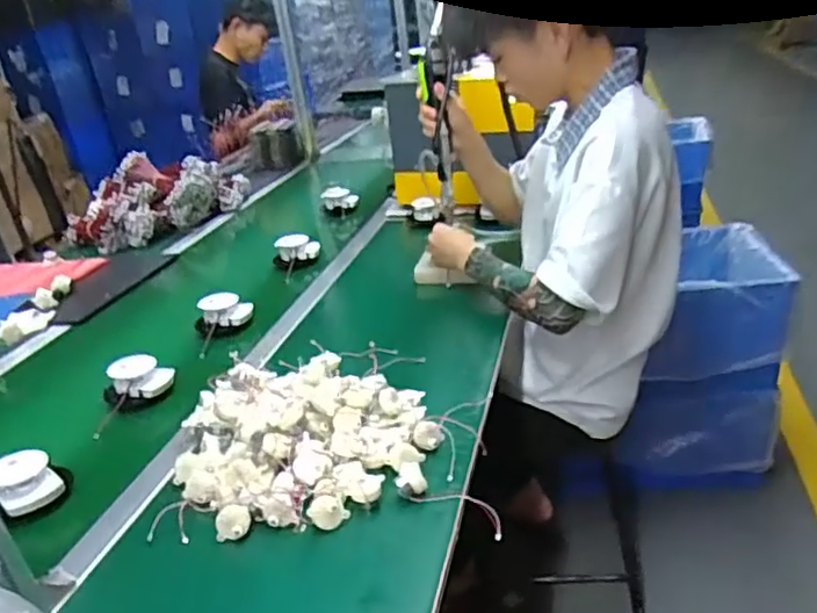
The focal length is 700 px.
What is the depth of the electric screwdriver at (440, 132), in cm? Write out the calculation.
Edges: (434, 37), (437, 220)
Actual size across the view ≈ 31.3 cm
Apparent size = √((437 − 434)² + (220 − 37)²) = 183 px
Distance = focal length × actual size ÷ apparent size = 700 × 31.3 ÷ 183 = 119.7 cm
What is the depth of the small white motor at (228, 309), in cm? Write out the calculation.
Edges: (196, 305), (254, 305)
Actual size across the view ≈ 9.6 cm
Apparent size = 254 − 196 = 58 px
Distance = focal length × actual size ÷ apparent size = 700 × 9.6 ÷ 58 = 115.9 cm
